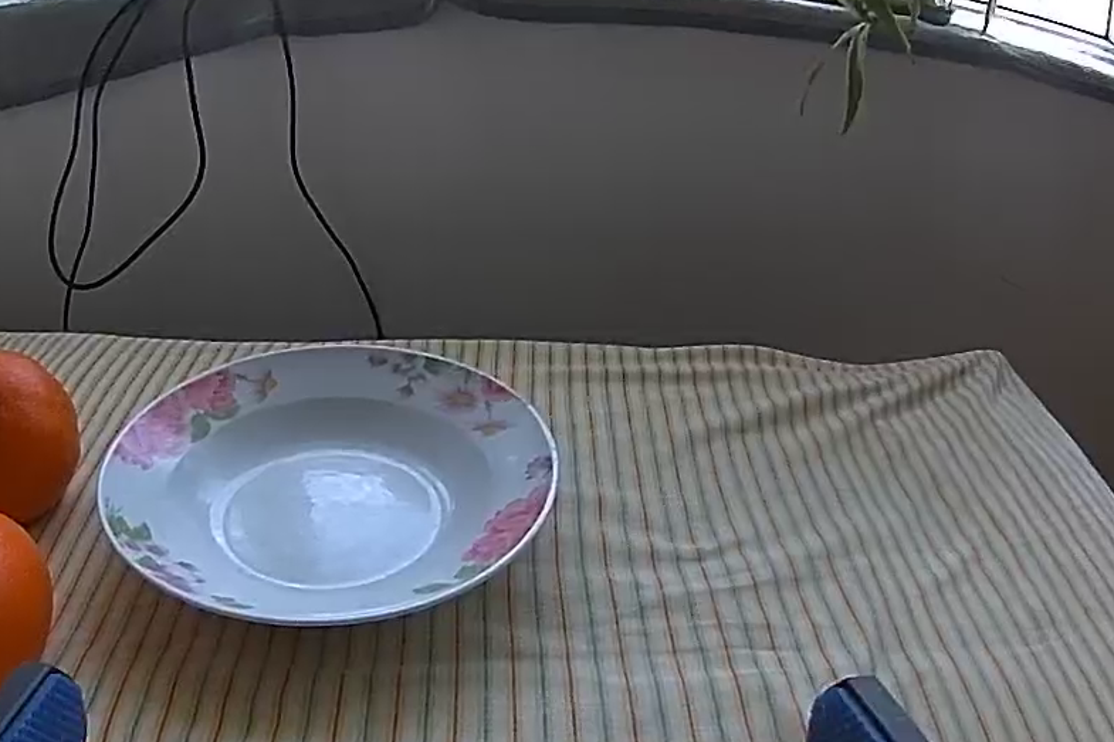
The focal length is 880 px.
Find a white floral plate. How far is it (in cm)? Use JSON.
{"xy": [310, 484], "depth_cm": 36.6}
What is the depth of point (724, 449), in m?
0.396
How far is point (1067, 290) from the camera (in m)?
0.578
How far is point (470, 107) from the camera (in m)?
0.553
